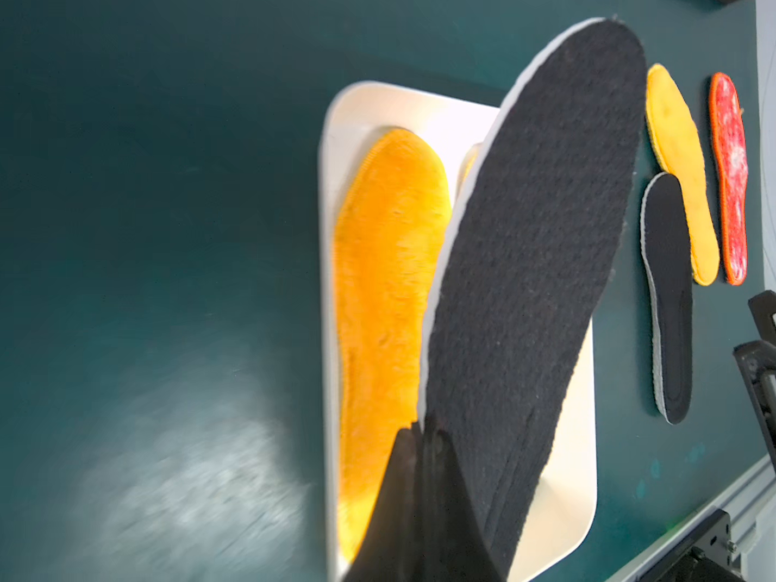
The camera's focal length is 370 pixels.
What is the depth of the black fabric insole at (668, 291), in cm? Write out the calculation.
Real span: about 23.6 cm
Edges: (660, 173), (678, 422)
Span in pixels = sqrt((678 - 660)^2 + (422 - 173)^2) = 250 px
Depth = focal length * real span / span in pixels = 370 * 23.6 / 250 = 34.9 cm
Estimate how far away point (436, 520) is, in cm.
6.4
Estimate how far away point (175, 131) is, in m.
0.165
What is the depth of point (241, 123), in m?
0.179
